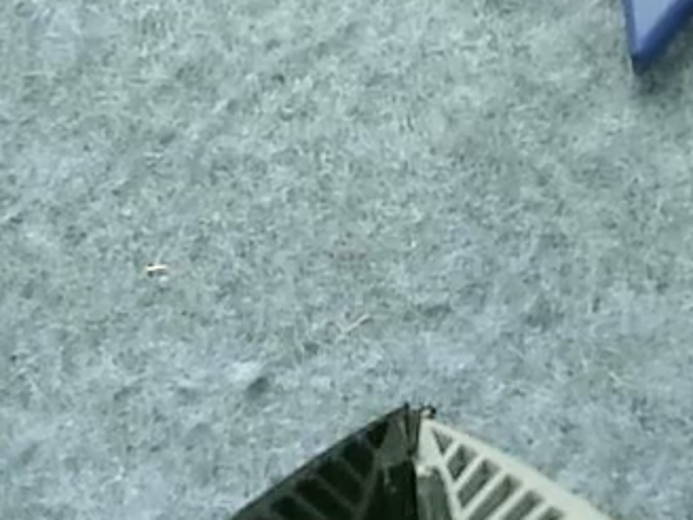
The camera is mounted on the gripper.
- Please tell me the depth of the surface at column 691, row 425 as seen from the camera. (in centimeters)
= 12.7
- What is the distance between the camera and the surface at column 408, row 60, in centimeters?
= 15.0
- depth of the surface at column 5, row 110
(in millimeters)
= 177
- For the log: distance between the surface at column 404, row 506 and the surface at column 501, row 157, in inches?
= 2.2
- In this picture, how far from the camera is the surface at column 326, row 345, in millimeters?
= 150
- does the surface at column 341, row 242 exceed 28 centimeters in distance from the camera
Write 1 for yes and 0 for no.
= 0
